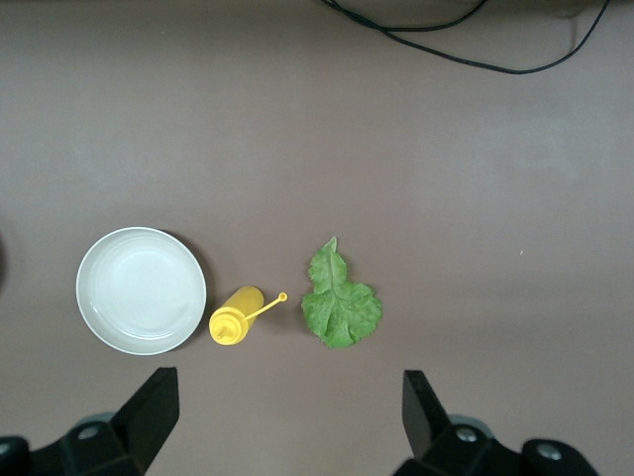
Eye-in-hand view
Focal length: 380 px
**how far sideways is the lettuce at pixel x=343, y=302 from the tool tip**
5.2 centimetres right.

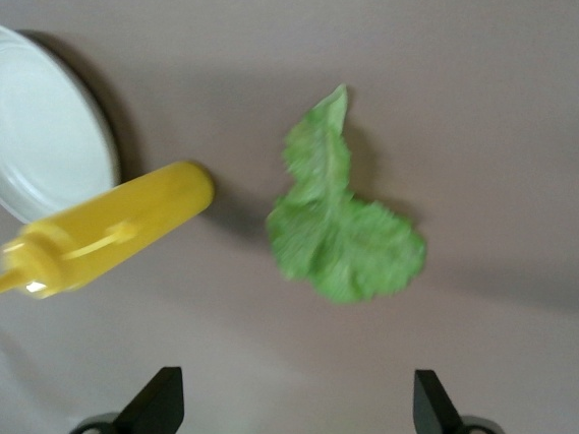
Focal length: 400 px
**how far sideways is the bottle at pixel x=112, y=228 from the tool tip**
12.6 centimetres left.

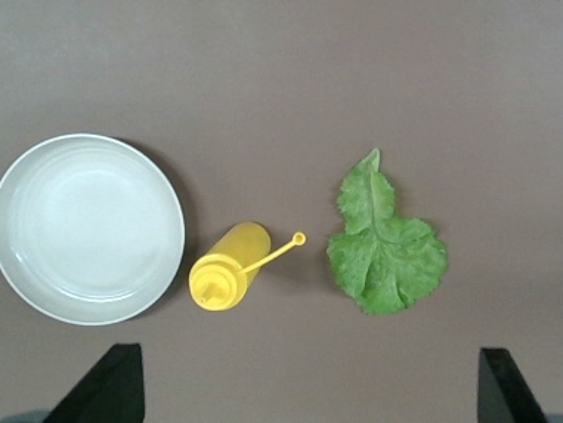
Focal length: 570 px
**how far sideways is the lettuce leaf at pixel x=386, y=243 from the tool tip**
4.8 centimetres right.

